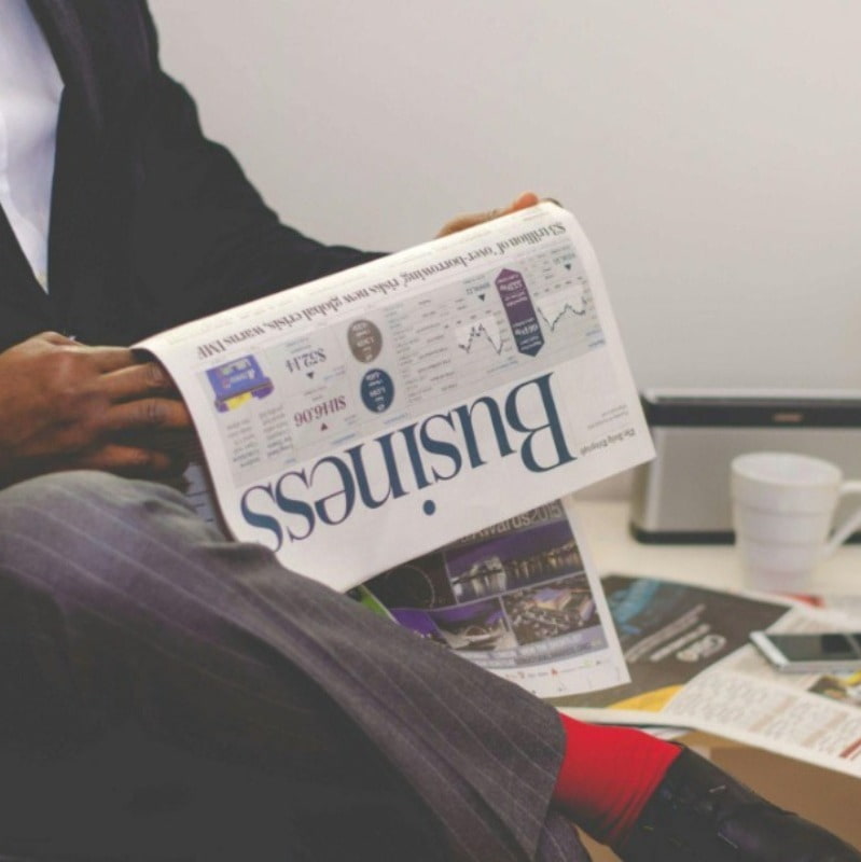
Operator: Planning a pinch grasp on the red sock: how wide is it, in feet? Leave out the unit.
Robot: 0.3
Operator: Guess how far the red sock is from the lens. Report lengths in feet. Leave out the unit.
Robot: 5.1
